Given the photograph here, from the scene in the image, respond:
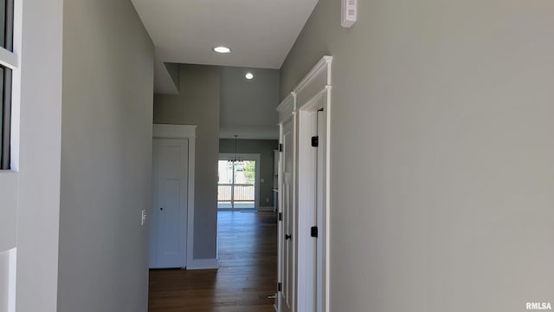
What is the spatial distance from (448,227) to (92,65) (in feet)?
5.20

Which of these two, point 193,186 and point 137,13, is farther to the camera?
point 193,186

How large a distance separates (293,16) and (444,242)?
1.92 metres

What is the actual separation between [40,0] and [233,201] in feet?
42.3

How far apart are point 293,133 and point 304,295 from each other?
51.7 inches

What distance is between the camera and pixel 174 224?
5.12m

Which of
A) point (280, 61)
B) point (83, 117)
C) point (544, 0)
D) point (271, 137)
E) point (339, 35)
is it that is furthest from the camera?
point (271, 137)

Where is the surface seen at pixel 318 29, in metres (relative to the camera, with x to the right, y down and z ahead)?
(0.26, -0.80, 2.17)

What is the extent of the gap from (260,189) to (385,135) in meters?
12.0

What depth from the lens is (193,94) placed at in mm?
5125

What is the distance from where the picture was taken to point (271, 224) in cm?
959

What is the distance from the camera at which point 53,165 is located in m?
0.76

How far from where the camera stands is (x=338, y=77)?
1748 mm

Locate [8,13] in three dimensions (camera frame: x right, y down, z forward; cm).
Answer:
(-50, -26, 64)

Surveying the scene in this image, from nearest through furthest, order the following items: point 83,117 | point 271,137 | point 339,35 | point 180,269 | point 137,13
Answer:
1. point 83,117
2. point 339,35
3. point 137,13
4. point 180,269
5. point 271,137

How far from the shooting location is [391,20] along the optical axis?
1221 mm

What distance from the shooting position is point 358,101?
1.49 metres

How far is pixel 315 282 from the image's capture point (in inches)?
106

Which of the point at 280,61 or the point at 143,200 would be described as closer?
the point at 143,200

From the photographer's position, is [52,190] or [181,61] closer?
[52,190]

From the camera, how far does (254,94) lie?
7.03 m

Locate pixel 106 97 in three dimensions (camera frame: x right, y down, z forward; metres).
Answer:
(-0.88, -0.30, 1.78)

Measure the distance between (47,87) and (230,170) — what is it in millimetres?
12642
